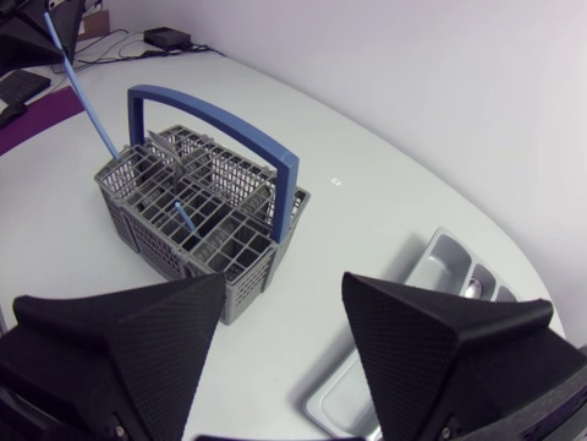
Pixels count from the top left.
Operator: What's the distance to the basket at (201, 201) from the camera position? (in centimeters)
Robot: 27.7
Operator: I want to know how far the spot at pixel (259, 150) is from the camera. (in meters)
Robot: 0.202
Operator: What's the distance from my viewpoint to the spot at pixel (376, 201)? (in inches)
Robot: 20.5
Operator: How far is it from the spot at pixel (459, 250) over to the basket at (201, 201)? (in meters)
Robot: 0.410
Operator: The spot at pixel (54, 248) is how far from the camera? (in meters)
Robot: 0.304
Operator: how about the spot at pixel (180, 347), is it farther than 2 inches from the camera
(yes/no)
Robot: Yes
